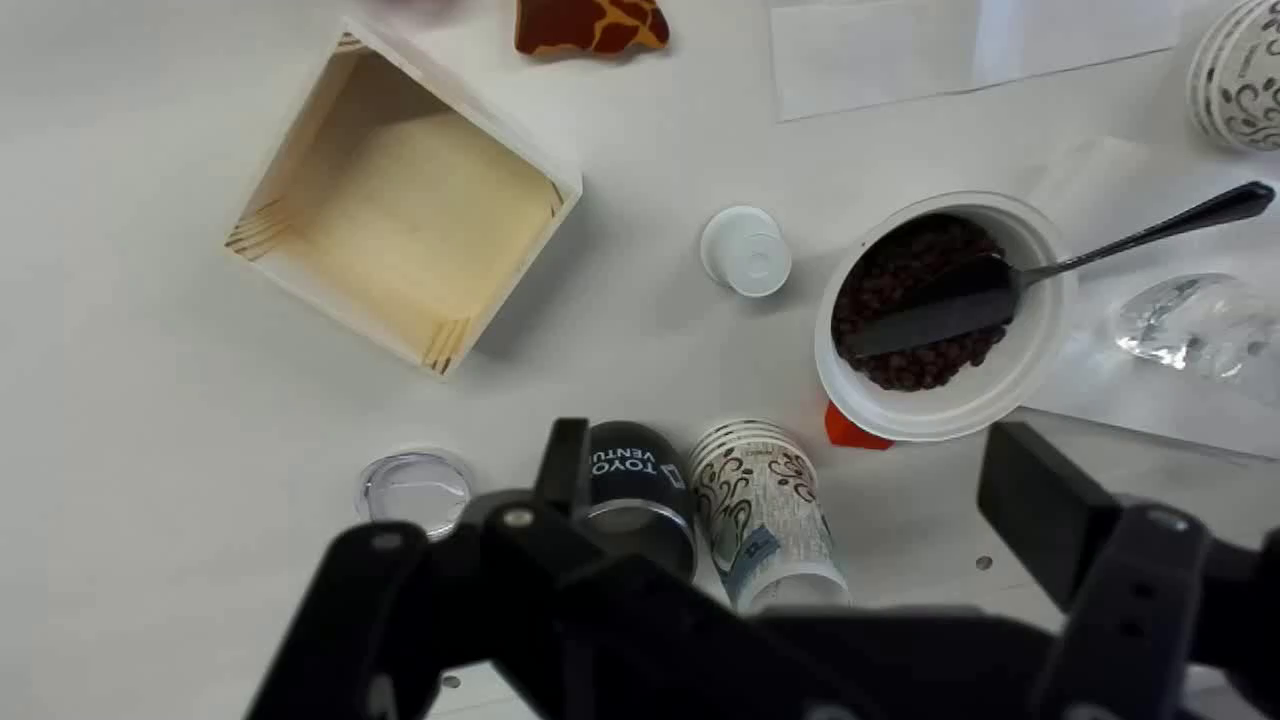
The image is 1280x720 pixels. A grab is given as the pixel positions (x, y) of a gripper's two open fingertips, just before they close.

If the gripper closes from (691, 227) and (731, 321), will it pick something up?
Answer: No

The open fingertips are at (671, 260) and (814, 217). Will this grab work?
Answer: Yes

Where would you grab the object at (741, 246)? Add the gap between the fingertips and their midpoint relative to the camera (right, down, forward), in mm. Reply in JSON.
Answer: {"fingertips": [[721, 195], [774, 302]], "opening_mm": 75, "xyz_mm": [62, -66, 432]}

